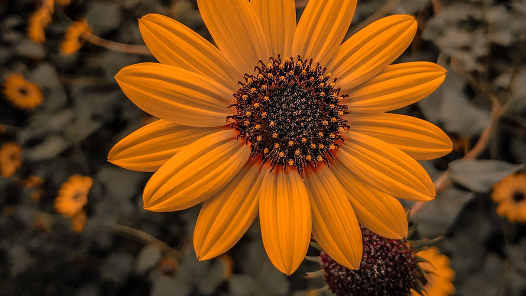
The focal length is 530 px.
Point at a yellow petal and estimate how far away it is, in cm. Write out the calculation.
Position in the image: (175, 94)
Opposite edges: (116, 76), (228, 110)
Apparent size = √((228 - 116)² + (110 - 76)²) = 117 px
Actual size ≈ 2.2 cm
Distance from the camera = focal length · actual size / apparent size = 530 · 2.2 / 117 = 10.0 cm
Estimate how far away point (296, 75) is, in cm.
11.3
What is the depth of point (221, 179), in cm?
10.1
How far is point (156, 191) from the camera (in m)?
0.094
